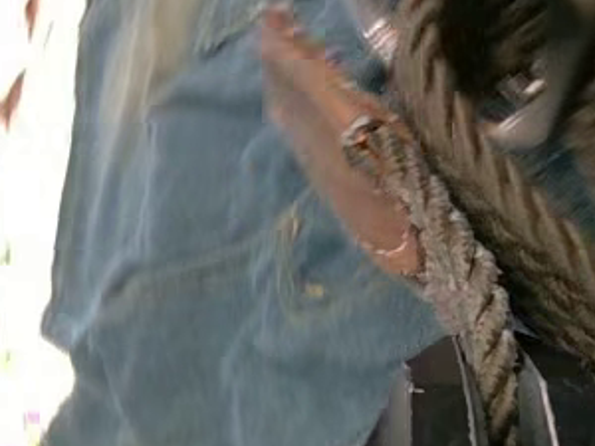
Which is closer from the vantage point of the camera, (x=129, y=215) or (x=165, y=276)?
(x=165, y=276)

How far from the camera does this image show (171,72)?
1.144 feet

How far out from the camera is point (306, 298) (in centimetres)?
22.1

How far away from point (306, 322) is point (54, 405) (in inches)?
11.10

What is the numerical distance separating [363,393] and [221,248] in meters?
0.096

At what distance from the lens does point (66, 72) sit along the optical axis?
1.879 ft

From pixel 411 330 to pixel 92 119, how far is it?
338mm

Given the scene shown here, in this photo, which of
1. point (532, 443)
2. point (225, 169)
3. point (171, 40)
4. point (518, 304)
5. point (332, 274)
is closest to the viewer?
point (532, 443)

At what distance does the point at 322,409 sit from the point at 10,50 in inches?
23.44

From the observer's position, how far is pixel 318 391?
213 millimetres

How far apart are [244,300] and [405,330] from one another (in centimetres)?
8.4

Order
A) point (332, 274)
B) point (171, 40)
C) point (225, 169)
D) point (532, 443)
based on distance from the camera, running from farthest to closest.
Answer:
point (171, 40)
point (225, 169)
point (332, 274)
point (532, 443)

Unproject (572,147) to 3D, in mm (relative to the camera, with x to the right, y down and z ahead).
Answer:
(38, -11, 107)

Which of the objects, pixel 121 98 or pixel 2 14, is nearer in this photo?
pixel 121 98

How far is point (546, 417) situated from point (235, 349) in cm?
19.4

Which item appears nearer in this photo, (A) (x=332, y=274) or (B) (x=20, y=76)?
(A) (x=332, y=274)

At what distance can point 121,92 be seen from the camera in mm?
430

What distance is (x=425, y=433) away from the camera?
0.069 meters

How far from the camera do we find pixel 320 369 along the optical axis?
21.2cm

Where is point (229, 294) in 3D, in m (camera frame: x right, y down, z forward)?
(-0.022, 0.024, 0.264)

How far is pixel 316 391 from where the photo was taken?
8.41 inches

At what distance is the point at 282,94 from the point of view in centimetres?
12.9

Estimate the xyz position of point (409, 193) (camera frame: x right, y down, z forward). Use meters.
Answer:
(0.014, -0.004, 0.100)
